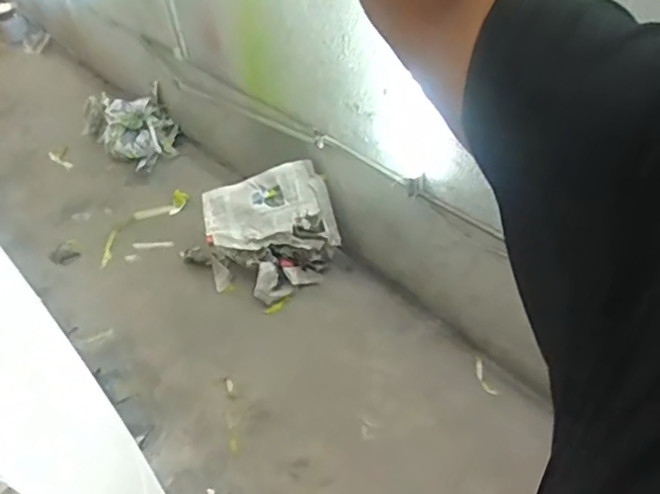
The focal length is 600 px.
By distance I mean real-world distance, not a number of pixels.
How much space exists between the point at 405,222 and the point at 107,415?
3.547 ft

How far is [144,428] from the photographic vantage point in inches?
66.18

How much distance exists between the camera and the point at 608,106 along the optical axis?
0.238m

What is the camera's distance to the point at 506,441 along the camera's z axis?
150.1 cm

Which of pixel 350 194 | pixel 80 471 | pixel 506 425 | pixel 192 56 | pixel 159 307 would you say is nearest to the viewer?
pixel 80 471

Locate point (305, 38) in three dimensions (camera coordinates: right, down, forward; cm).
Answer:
(-7.2, -60.2, 174.4)

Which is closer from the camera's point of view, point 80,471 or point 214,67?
point 80,471

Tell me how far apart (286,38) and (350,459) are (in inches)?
48.25

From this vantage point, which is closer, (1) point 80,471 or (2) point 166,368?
(1) point 80,471

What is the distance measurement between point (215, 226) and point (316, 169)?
0.379 m

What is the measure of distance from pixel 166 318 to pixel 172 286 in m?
0.139

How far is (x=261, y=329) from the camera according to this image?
1975 mm

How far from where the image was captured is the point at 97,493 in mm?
668

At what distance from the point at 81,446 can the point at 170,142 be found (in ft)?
6.621

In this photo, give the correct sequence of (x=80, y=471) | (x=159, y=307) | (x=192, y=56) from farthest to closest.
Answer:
(x=192, y=56), (x=159, y=307), (x=80, y=471)

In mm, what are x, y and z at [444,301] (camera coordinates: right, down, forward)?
(329, 155, 1723)

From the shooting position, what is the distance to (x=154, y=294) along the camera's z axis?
7.048 ft

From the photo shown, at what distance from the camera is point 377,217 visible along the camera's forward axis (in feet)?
5.741

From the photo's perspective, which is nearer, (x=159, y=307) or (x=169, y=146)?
(x=159, y=307)

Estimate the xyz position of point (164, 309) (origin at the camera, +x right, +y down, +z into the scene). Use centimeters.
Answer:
(-57.1, 21.5, 207.7)

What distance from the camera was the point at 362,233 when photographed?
1.865 meters

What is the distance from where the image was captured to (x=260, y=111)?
206.3cm

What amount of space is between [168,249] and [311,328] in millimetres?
635
